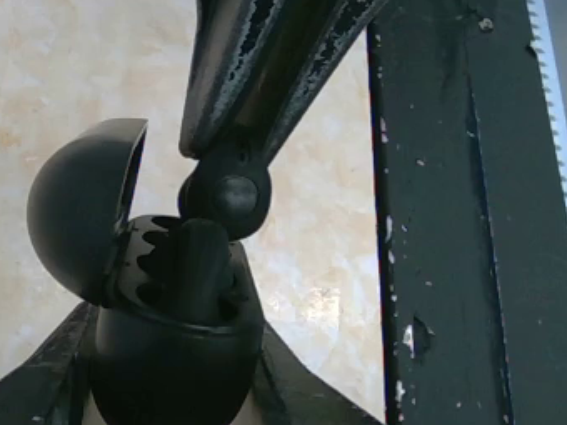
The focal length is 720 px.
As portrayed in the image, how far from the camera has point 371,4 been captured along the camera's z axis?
122mm

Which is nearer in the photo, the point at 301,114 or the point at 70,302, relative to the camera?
the point at 301,114

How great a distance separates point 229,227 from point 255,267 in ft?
0.827

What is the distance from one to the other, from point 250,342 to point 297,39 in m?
0.053

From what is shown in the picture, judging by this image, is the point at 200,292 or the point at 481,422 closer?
the point at 200,292

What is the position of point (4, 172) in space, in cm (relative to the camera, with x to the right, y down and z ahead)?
(-14.4, -2.1, 35.5)

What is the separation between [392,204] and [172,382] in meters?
0.344

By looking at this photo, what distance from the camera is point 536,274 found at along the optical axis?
0.436 m

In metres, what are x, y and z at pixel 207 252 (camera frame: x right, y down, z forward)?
(-0.011, 0.006, 0.102)

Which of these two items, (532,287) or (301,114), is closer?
(301,114)

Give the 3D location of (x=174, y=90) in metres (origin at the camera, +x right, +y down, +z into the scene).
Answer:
(-0.064, -0.070, 0.412)

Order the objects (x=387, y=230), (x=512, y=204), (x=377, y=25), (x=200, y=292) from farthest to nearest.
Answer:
(x=377, y=25)
(x=512, y=204)
(x=387, y=230)
(x=200, y=292)

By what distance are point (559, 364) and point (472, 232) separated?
0.084 m

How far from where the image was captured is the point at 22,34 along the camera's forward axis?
394 millimetres

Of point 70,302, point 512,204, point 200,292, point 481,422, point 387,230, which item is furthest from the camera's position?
point 512,204

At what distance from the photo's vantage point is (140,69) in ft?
1.349

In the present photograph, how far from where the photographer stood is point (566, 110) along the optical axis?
0.502 metres

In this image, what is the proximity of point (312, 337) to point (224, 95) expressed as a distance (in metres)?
0.263

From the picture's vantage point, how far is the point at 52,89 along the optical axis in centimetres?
38.5

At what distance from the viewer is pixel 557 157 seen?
0.481 m

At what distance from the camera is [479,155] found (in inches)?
18.25

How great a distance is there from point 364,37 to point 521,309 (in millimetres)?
192

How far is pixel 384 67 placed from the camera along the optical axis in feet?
1.548
